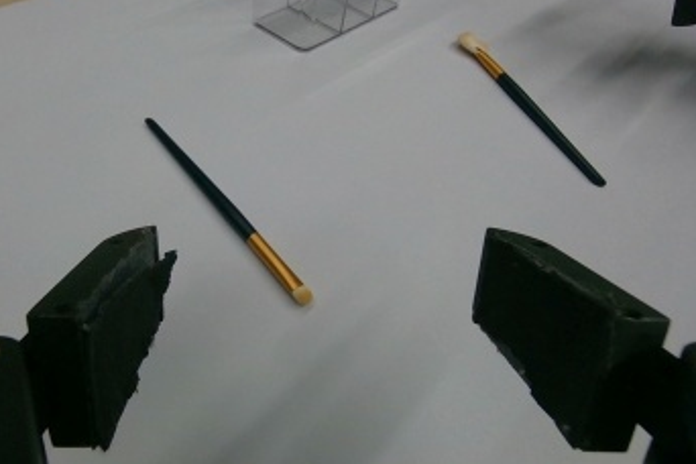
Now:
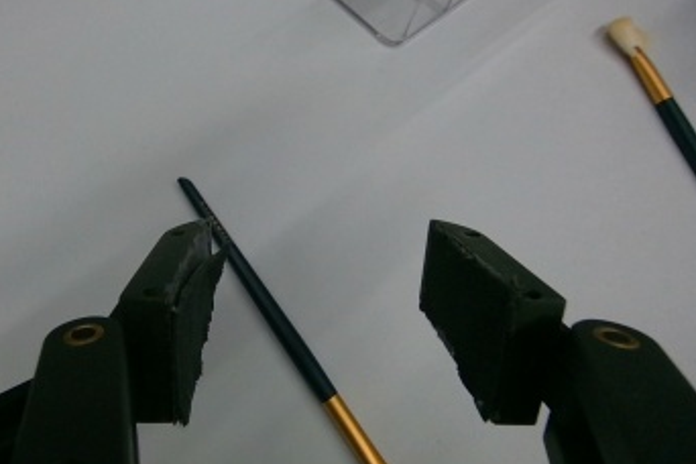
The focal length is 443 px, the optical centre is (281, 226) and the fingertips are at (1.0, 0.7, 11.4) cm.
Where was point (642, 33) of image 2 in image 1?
[480, 41]
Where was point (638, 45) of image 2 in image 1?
[477, 46]
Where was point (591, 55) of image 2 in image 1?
[448, 55]
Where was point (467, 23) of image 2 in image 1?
[357, 40]
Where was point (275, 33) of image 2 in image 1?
[220, 47]
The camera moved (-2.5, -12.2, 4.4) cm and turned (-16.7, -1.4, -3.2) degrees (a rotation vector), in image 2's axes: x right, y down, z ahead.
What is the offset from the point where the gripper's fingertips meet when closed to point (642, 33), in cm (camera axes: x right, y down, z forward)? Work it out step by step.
In image 1: (480, 41)
Lens distortion: small
Without the rotation = (480, 41) rotated by (16.7, 1.4, 3.2) degrees = (549, -126)
Shift in y = -126 - 33 = -159 px
Pixels from centre = -126 - 226 = -352 px
Depth = (focal length × move down - pixels from centre × move ahead) / shift = (443 × (-12.2) - (-352) × 4.4) / (-159) = (-5404.6 - (-1548.8)) / (-159) = -3855.8 / (-159) = 24.3 cm
Right of the camera ≈ 20.0 cm
Down from the camera ≈ -10.6 cm
From the fingertips = (right, down, depth) - fingertips = (20.0, -10.6, 24.3) - (1.0, 0.7, 11.4) = (19.0, -11.3, 12.9) cm
Between the fingers? no
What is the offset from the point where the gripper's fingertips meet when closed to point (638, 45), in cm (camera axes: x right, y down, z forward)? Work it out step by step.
In image 1: (477, 46)
Lens distortion: small
Without the rotation = (477, 46) rotated by (16.7, 1.4, 3.2) degrees = (544, -119)
Shift in y = -119 - 45 = -164 px
Pixels from centre = -119 - 226 = -345 px
Depth = (focal length × move down - pixels from centre × move ahead) / shift = (443 × (-12.2) - (-345) × 4.4) / (-164) = (-5404.6 - (-1518)) / (-164) = -3886.6 / (-164) = 23.7 cm
Right of the camera ≈ 19.3 cm
Down from the camera ≈ -9.8 cm
From the fingertips = (right, down, depth) - fingertips = (19.3, -9.8, 23.7) - (1.0, 0.7, 11.4) = (18.3, -10.5, 12.3) cm
Between the fingers? no
